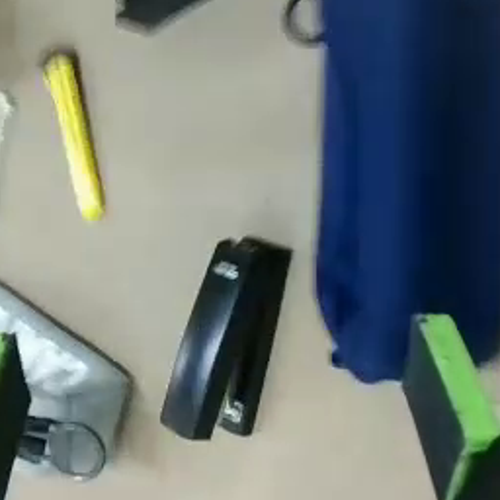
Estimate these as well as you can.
Prompt: From the camera's view, does putting your hand on the left side of the stapler at x=227, y=334 and pushing move the stapler at x=227, y=334 toward the navy pouch at x=415, y=125?
Response: Yes

Prompt: After a 90-degree clockwise rotation of the image, is the navy pouch at x=415, y=125 positioned below or above the stapler at x=227, y=334?
Response: Below

Prompt: After rotating the image 180 degrees, would the navy pouch at x=415, y=125 be shown lower than the stapler at x=227, y=334?
Response: Yes

